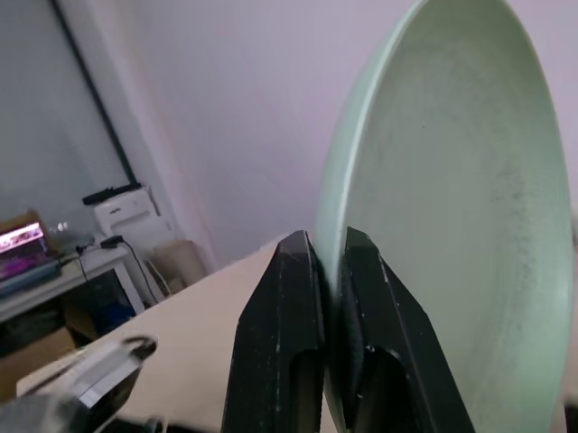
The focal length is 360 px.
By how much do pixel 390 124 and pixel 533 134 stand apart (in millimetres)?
104

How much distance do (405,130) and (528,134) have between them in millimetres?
92

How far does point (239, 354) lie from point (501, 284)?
0.165m

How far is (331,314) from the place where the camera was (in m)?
0.072

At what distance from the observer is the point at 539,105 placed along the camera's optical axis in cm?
16.5

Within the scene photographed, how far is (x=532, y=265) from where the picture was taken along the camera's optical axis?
0.184 m

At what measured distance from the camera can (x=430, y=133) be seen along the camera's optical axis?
132 mm

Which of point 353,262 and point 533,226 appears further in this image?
point 533,226

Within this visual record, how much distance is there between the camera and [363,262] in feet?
0.232

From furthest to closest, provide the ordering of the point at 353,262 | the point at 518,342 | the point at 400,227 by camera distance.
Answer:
1. the point at 518,342
2. the point at 400,227
3. the point at 353,262

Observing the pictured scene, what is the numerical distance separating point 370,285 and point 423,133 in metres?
0.083

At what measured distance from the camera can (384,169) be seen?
115 mm

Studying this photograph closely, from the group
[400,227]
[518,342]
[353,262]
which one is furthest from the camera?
[518,342]

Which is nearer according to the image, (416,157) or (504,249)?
(416,157)

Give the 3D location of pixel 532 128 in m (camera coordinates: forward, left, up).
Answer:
(0.170, -0.120, 0.042)

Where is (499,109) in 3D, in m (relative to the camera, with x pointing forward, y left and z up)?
(0.159, -0.097, 0.048)

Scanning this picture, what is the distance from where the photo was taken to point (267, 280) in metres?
0.070

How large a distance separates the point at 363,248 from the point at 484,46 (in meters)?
0.113

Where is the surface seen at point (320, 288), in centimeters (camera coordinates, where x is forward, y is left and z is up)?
(7.5, -0.8, -1.5)

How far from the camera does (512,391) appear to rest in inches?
6.29

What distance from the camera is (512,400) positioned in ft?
0.517

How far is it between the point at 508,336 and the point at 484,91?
0.117 meters

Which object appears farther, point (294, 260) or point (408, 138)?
point (408, 138)
